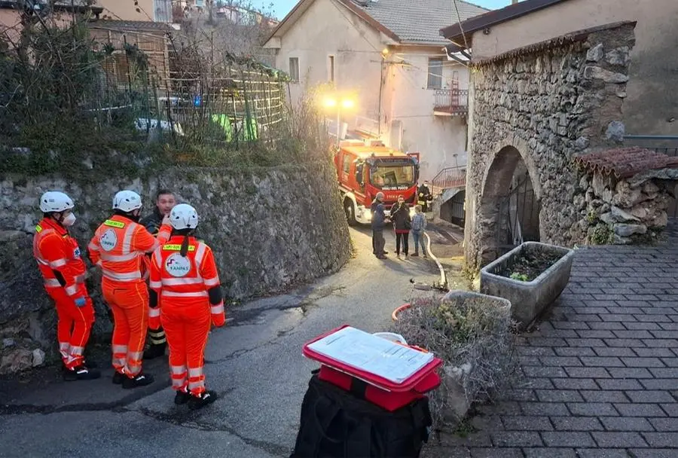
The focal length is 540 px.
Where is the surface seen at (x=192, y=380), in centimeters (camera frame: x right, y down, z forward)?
(-124, 128, 455)

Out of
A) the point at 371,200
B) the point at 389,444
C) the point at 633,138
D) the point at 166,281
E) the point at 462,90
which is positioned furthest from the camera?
the point at 462,90

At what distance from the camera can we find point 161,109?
25.9ft

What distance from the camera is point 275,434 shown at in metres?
4.18

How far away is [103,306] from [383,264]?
24.0ft

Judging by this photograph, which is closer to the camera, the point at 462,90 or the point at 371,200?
the point at 371,200

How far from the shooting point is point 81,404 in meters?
4.65

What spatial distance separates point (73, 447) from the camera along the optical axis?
4027 mm

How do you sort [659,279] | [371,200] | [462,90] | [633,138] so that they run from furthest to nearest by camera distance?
[462,90] → [371,200] → [633,138] → [659,279]

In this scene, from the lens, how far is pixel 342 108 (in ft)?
80.9

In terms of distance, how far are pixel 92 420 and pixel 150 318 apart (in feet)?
3.29

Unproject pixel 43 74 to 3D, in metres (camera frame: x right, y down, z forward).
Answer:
(-3.60, -1.87, 6.52)

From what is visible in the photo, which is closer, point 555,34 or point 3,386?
point 3,386

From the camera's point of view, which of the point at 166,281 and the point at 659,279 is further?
the point at 659,279

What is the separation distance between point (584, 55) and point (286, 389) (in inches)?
225

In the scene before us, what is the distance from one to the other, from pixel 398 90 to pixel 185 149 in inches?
659

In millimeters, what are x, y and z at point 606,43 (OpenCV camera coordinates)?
(3475, -2416, 6977)

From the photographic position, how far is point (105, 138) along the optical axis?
683 centimetres

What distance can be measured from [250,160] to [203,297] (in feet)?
16.6

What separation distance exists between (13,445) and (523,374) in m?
3.89

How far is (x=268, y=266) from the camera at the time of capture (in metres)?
8.51

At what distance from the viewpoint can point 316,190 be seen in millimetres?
11047

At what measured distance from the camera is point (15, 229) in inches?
219
